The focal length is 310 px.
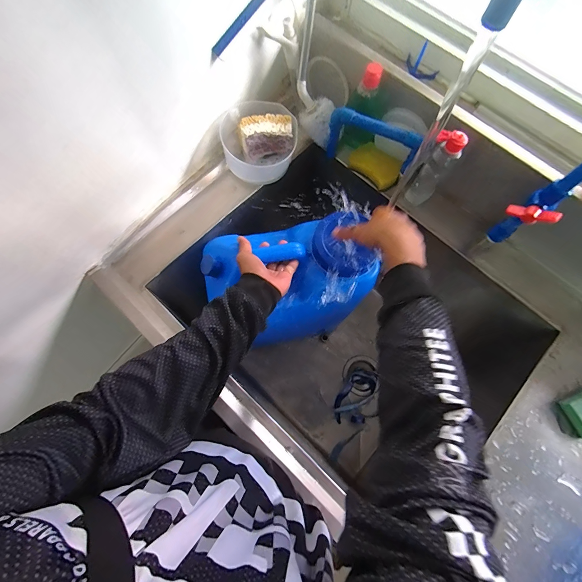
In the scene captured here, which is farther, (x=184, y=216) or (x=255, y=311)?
(x=184, y=216)

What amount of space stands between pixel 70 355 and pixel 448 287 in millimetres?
1000

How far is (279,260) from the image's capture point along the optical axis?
54.1 centimetres

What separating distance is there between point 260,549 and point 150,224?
1.764 ft

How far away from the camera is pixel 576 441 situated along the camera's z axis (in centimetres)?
50.1

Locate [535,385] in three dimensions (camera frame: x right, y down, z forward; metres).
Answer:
(0.416, 0.161, 0.522)

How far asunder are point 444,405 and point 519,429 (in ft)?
1.205

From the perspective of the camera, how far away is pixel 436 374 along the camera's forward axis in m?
0.276

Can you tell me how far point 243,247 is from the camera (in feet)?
1.629

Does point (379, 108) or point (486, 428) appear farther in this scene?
point (379, 108)

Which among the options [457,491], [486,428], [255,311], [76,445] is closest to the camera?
[457,491]

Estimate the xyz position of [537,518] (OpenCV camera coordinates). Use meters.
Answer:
(0.374, 0.345, 0.466)

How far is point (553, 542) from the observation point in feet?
1.490

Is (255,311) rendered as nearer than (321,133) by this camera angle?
Yes

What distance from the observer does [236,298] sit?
0.406 metres

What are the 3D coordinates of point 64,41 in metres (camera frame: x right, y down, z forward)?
(-0.235, -0.260, 0.320)

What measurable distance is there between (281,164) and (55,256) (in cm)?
41.1

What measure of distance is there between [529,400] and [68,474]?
2.098 feet

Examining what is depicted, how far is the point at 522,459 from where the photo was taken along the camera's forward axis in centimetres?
48.6

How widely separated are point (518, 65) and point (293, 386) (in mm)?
824

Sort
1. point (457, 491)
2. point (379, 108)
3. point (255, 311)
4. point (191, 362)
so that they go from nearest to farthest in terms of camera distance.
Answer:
point (457, 491)
point (191, 362)
point (255, 311)
point (379, 108)

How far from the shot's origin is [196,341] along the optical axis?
38.1 cm

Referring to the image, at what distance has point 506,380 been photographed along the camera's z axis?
56.6cm
